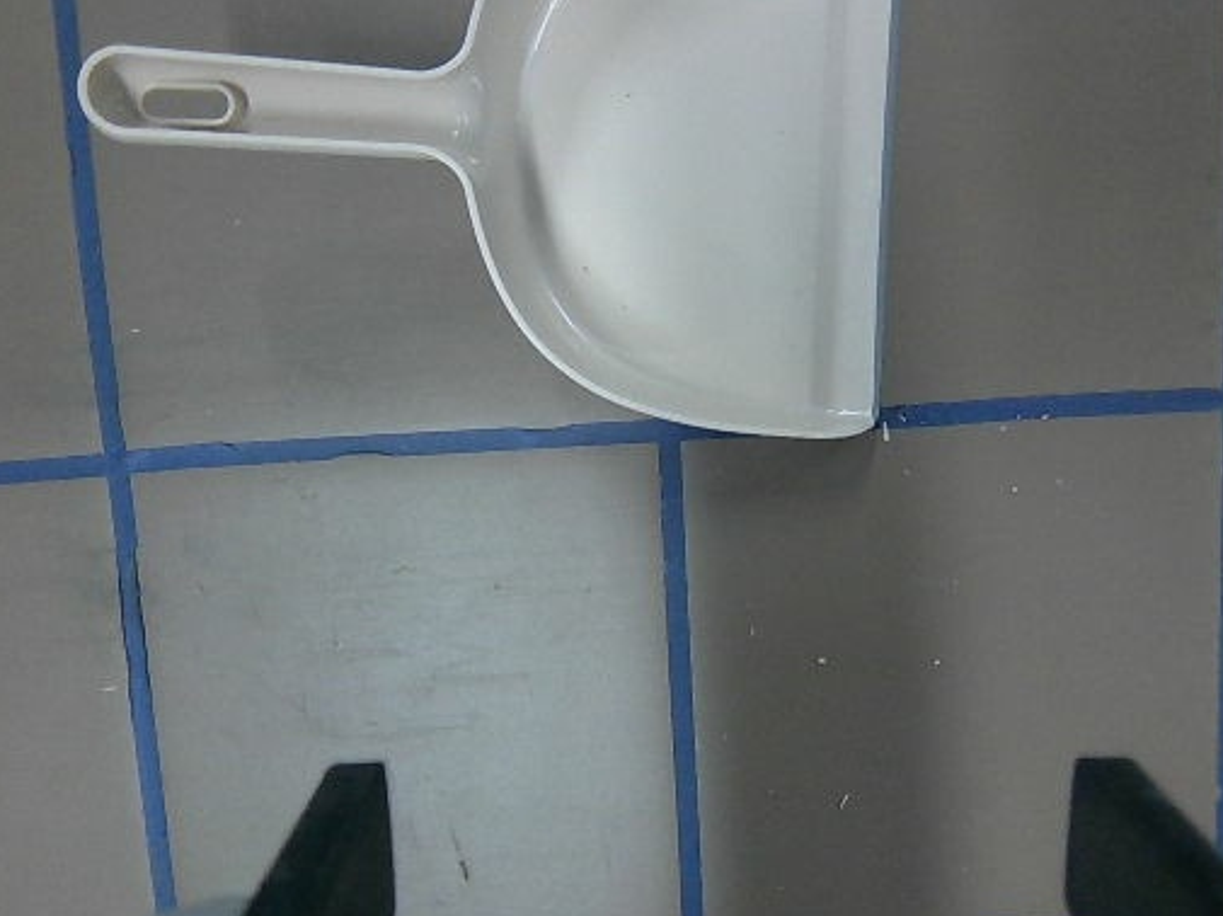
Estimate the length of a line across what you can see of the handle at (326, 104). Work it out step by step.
Physical size: about 13.9 cm
Edges: (78, 86), (477, 115)
Size in pixels = sqrt((477 - 78)^2 + (115 - 86)^2) = 400 px
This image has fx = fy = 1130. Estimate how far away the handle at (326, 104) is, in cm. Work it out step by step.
Depth = focal length * physical size / size in pixels = 1130 * 13.9 / 400 = 39.3 cm
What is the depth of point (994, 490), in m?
0.48
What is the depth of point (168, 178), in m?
0.47
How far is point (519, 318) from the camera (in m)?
0.42
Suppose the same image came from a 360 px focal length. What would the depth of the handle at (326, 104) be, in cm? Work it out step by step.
Depth = focal length * physical size / size in pixels = 360 * 13.9 / 400 = 12.5 cm
